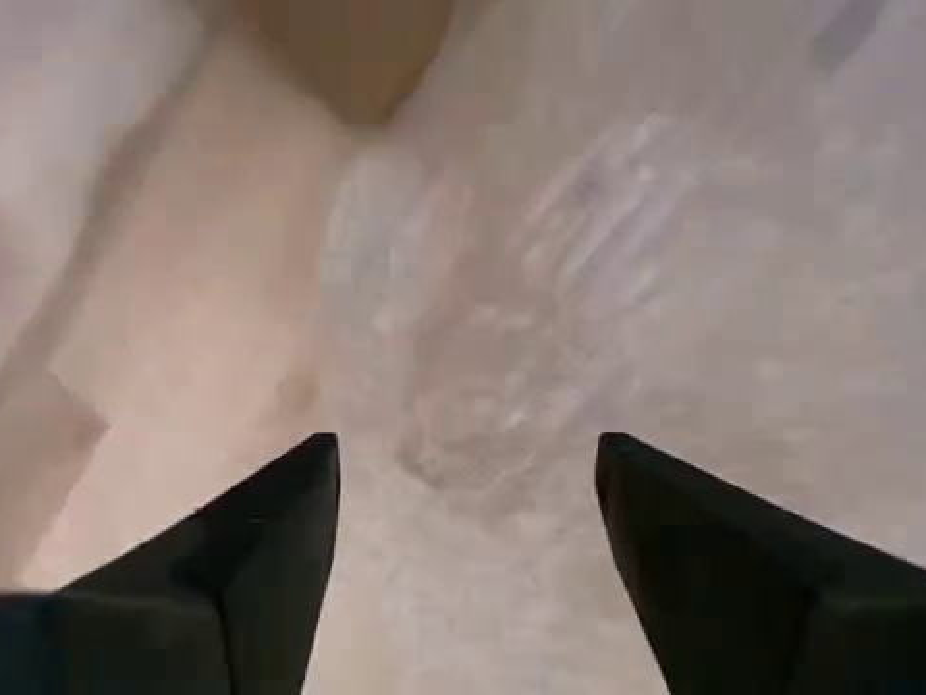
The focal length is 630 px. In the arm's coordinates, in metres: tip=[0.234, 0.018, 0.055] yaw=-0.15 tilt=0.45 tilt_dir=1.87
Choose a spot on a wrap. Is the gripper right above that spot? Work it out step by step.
Wrap: at (492, 387)
Where the gripper would land: (504, 435)
Offset right in the picture ≈ -0.003 m
Offset up in the picture ≈ 0.014 m
Picture right, in the arm's axes = (cos(yaw), sin(yaw)) = (cos(-0.15), sin(-0.15)) = (0.989, -0.149)
Picture up, in the arm's axes = (-sin(yaw), cos(yaw)) = (0.149, 0.989)
Move = offset right · picture right + offset up · picture up = -0.003 · (0.989, -0.149) + 0.014 · (0.149, 0.989) = (-0.001, 0.014) m
Target = tip + move = (0.234, 0.018) + (-0.001, 0.014) = (0.233, 0.032) m
Length of the move = √((-0.001)² + 0.014²) = 0.014 m
Lined up (within 0.02 m)? 0.014 < 0.02, so yes
